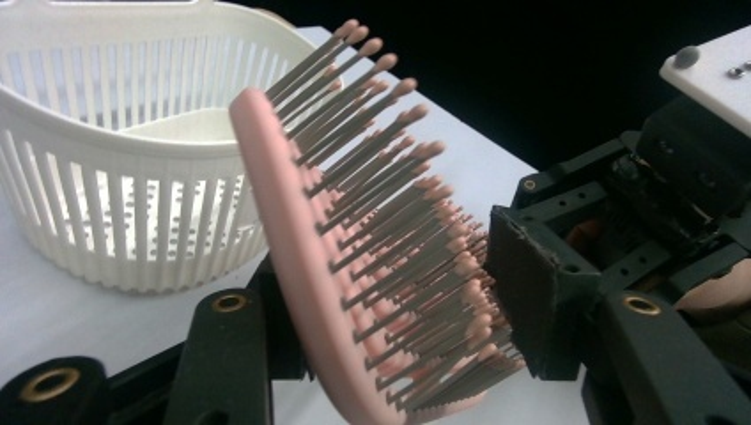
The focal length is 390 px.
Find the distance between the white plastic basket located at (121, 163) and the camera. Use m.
Around 0.129 m
